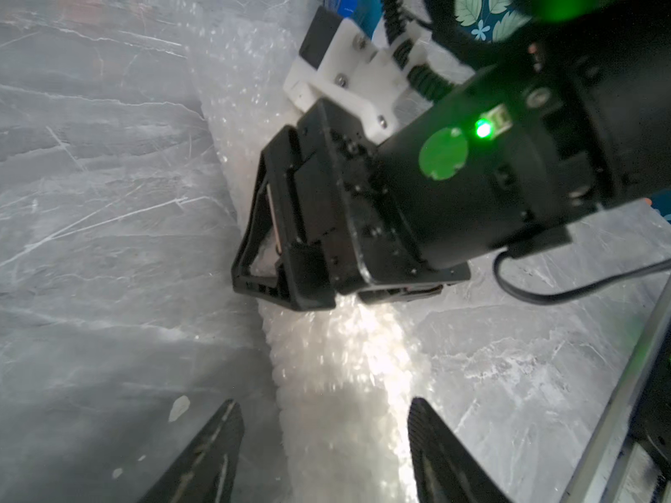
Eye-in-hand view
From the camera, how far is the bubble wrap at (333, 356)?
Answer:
12.8 centimetres or so.
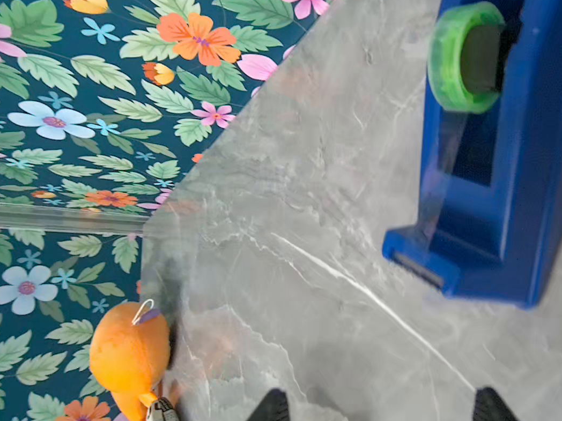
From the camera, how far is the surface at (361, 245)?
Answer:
27.1 centimetres or so.
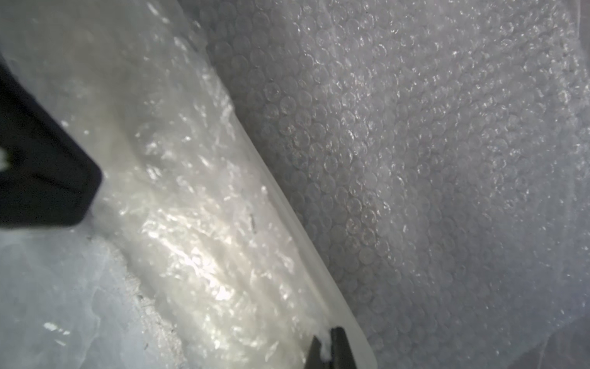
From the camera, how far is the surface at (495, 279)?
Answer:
15.8 centimetres or so.
